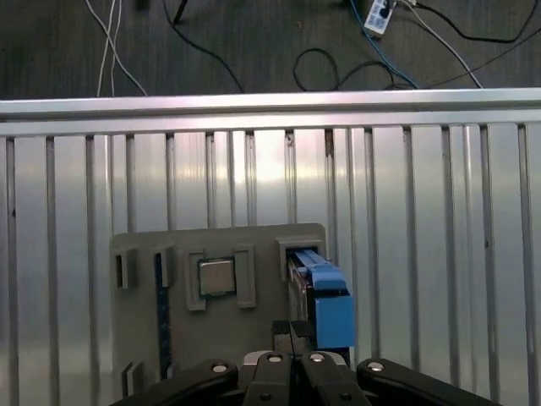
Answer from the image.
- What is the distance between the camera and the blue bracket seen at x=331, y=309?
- About 17.5 centimeters
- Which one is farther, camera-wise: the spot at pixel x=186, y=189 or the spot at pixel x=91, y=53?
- The spot at pixel x=91, y=53
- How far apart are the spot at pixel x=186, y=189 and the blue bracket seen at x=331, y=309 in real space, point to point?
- About 20.8 centimeters
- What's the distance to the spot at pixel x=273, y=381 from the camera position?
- About 9.7 centimeters
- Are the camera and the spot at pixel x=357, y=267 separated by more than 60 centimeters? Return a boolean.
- False
